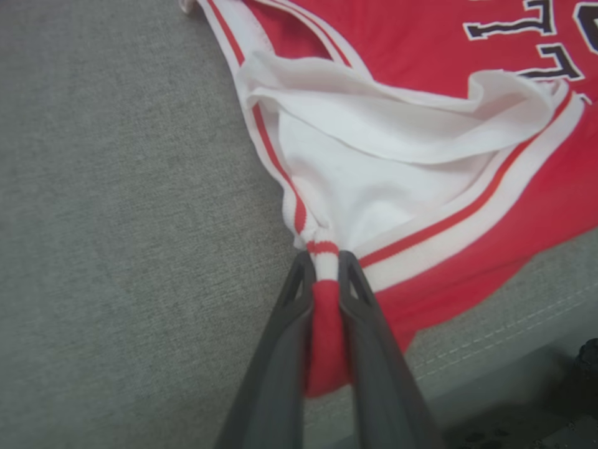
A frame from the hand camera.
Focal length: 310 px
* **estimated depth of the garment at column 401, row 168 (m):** 0.124
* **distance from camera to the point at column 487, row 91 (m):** 0.128
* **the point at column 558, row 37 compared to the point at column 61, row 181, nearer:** point at column 61, row 181
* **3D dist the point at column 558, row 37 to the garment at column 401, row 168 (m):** 0.137
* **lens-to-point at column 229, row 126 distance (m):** 0.143
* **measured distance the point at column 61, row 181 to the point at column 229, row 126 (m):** 0.072
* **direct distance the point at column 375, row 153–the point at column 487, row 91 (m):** 0.059
